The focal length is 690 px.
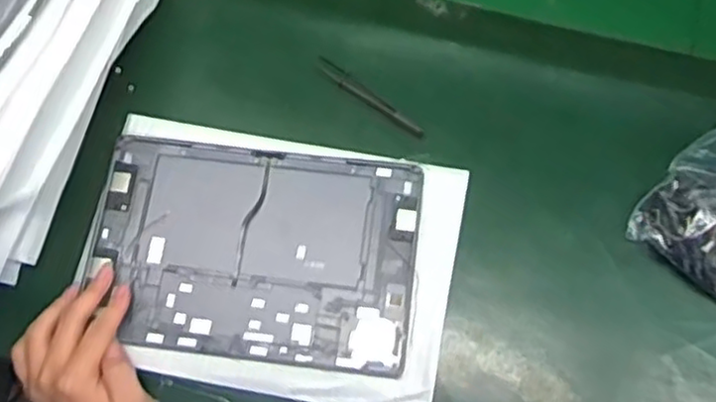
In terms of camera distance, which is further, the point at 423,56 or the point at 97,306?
the point at 423,56

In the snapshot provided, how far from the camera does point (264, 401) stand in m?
0.518

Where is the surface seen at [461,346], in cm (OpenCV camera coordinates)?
(7.8, 11.0, 52.4)

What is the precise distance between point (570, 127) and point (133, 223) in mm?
361

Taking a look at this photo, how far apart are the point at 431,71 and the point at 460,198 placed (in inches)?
4.46

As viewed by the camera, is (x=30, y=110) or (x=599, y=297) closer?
(x=30, y=110)

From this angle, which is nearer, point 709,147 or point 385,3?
point 709,147

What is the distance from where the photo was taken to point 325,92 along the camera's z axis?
589 millimetres

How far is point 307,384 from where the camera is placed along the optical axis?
20.39 inches

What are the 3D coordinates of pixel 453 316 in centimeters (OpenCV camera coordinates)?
(7.3, 8.8, 53.0)

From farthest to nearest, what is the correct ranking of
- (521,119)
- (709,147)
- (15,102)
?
(521,119) → (709,147) → (15,102)

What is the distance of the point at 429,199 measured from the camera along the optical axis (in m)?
0.557

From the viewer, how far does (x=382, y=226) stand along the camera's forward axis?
551 millimetres

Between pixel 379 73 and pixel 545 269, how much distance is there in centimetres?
21.1

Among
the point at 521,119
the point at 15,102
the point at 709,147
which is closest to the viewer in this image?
the point at 15,102

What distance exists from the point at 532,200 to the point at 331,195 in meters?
0.160

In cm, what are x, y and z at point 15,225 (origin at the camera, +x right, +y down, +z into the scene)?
(-26.1, 1.8, 52.9)

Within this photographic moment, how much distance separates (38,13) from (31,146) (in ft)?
0.304

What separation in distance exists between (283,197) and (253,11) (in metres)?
0.173

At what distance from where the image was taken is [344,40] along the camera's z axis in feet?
1.947

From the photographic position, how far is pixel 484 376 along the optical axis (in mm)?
518

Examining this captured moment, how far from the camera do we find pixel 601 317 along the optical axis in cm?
52.6

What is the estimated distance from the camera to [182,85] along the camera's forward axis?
1.970ft
